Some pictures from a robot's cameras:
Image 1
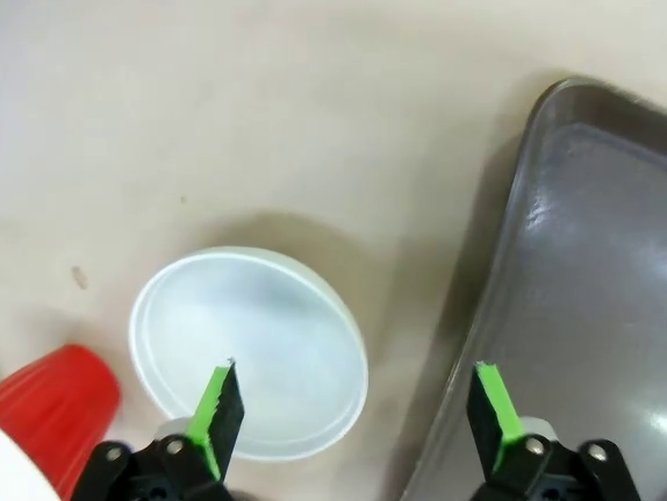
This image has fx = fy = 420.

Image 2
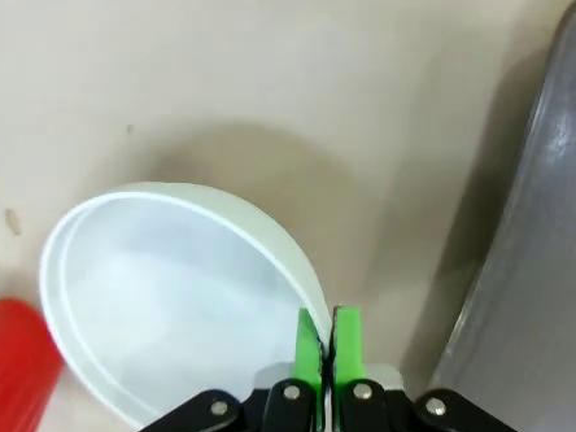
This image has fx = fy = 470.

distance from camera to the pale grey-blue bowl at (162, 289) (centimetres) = 17.8
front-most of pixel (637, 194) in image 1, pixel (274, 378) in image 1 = pixel (637, 194) in image 1
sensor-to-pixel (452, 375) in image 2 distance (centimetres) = 22.0
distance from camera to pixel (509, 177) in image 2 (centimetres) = 17.6
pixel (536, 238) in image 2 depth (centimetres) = 18.2
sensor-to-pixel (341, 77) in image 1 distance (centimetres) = 18.3
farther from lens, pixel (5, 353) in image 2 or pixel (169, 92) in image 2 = pixel (5, 353) in image 2
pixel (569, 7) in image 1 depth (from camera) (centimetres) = 15.5
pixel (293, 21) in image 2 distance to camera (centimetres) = 16.7
